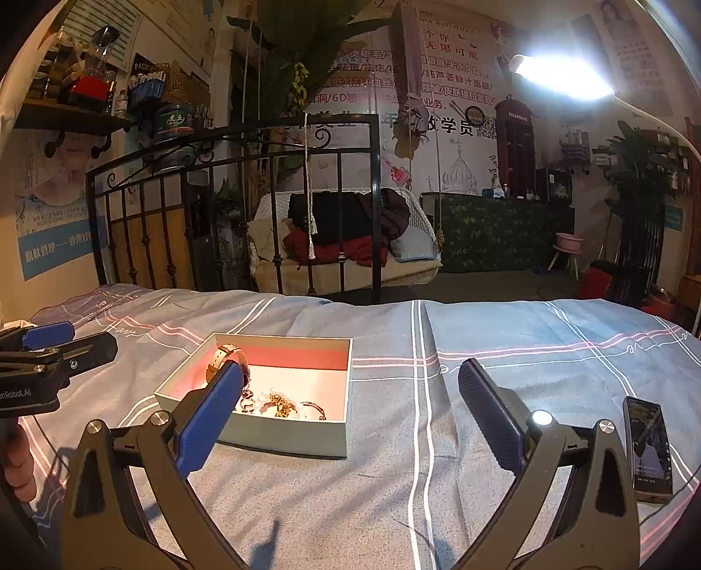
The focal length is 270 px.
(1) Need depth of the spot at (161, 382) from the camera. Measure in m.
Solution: roughly 0.28 meters
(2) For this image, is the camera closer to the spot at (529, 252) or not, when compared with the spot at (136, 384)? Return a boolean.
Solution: false
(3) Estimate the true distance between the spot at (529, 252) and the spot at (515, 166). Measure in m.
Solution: roughly 0.99 meters
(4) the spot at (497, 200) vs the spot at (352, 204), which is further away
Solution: the spot at (497, 200)
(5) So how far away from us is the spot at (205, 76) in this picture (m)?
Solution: roughly 1.65 meters
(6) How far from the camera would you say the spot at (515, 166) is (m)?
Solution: roughly 2.40 meters
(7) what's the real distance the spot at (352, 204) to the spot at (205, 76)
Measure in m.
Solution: roughly 1.92 meters
